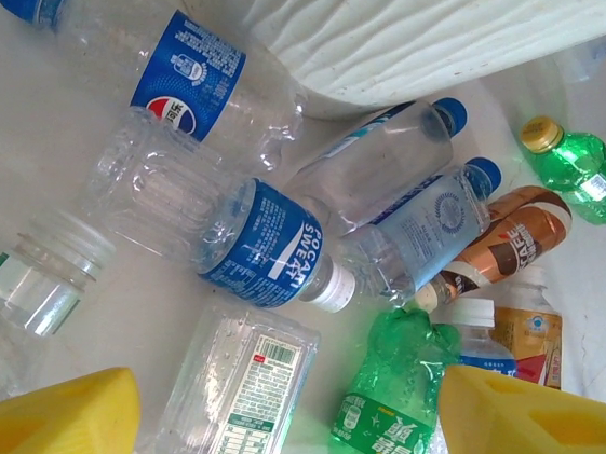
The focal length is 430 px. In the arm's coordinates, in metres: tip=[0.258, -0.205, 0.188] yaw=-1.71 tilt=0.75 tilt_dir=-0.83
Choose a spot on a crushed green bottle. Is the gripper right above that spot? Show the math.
Crushed green bottle: at (394, 406)
Where the gripper would land: (135, 320)
Offset right in the picture ~ 0.147 m
Offset up in the picture ~ -0.058 m
Picture right, in the arm's axes = (cos(yaw), sin(yaw)) = (cos(-1.71), sin(-1.71)) = (-0.139, -0.990)
Picture up, in the arm's axes = (-sin(yaw), cos(yaw)) = (0.990, -0.139)
Move = offset right * picture right + offset up * picture up = 0.147 * (-0.139, -0.990) + (-0.058) * (0.990, -0.139) = (-0.078, -0.137) m
Goal = tip + move = (0.258, -0.205) + (-0.078, -0.137) = (0.180, -0.342) m
Distance to move = sqrt((-0.078)**2 + (-0.137)**2) = 0.158 m
Lined up (within 0.02 m)? 0.158 >= 0.02, so no
